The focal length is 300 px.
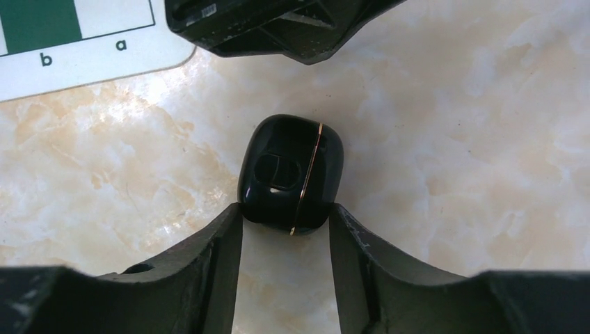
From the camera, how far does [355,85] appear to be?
154 millimetres

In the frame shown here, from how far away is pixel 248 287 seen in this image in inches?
6.03

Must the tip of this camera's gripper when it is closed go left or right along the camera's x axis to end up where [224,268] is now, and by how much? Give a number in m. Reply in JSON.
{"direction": "left", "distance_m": 0.018}

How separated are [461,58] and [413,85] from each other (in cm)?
3.0

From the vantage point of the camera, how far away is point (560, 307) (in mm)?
31

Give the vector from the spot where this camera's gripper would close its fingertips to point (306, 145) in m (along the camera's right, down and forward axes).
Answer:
(0.009, -0.031, -0.016)

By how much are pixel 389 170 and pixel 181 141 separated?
0.350 feet

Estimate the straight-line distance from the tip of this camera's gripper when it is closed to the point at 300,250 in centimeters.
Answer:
2.2

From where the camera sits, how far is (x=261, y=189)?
0.434ft

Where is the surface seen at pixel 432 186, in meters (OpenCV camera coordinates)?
(0.071, 0.009, 0.155)

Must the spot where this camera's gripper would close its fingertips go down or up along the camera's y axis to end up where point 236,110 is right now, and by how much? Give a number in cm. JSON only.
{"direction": "up", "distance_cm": 5.0}

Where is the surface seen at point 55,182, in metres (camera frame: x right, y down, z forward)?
(-0.122, 0.007, 0.151)

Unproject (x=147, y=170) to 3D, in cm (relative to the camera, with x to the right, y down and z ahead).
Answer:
(-7.5, 0.1, 15.2)

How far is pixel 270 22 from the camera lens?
9.4cm

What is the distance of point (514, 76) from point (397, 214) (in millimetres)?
95

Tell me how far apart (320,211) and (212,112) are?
2.89 inches

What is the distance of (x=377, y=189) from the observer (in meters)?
0.15

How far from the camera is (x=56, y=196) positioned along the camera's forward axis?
151mm

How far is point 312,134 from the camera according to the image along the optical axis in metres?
0.14

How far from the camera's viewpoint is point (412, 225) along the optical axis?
15.5cm

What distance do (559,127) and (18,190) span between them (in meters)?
0.28
